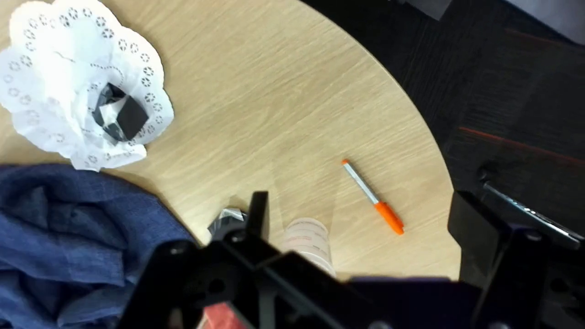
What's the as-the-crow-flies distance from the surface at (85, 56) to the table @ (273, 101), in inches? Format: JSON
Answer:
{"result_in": 9.6}
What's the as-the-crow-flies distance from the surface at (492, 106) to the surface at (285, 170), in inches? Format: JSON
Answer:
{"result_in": 37.0}
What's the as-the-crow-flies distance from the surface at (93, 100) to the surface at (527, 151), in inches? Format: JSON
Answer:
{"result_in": 50.3}
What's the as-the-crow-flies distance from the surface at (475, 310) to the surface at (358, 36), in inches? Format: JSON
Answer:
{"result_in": 42.6}
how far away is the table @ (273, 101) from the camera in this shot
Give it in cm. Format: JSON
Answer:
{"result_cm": 43.0}
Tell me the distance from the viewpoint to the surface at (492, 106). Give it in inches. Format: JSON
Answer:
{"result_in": 43.4}
